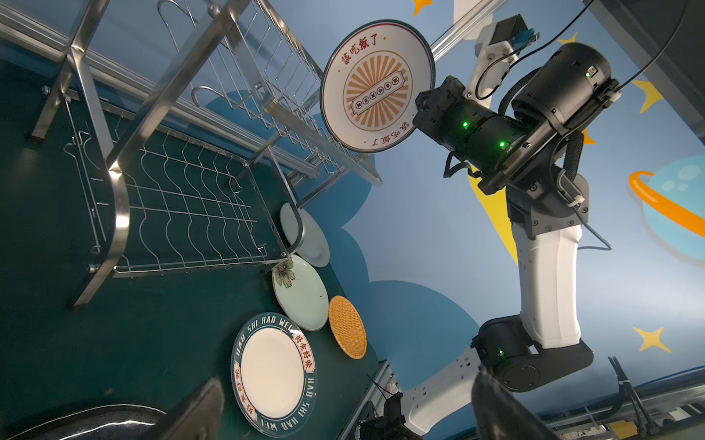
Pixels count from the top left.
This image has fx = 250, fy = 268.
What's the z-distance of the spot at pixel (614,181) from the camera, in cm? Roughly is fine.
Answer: 61 centimeters
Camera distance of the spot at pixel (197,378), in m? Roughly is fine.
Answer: 0.35 meters
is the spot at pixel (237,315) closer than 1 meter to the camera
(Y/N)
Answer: Y
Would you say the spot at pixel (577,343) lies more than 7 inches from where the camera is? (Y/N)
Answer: Y
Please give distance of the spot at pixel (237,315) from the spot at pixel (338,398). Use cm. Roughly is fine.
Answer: 30 centimeters
